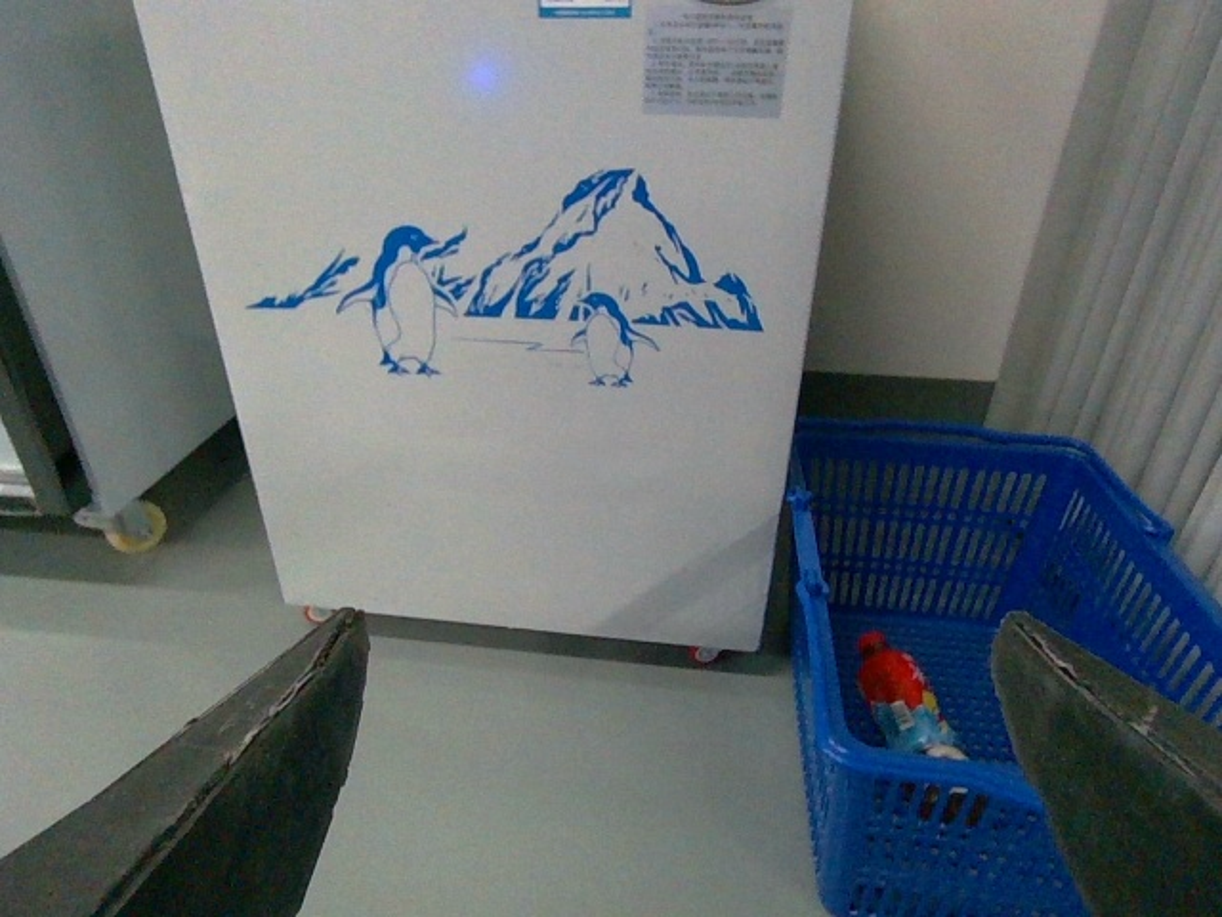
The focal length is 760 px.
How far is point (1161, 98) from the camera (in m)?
0.735
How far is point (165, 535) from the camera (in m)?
1.081
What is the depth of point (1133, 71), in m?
0.786
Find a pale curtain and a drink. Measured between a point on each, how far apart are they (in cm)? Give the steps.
Pale curtain: at (1144, 287), depth ~ 76.8 cm
Drink: at (894, 692), depth ~ 75.0 cm
Offset across the image ~ 48.5 cm
Depth offset = 76.8 - 75.0 = 1.8 cm
Total distance = sqrt(offset across the image**2 + depth offset**2) = sqrt(48.5**2 + 1.8**2) = 48.5 cm
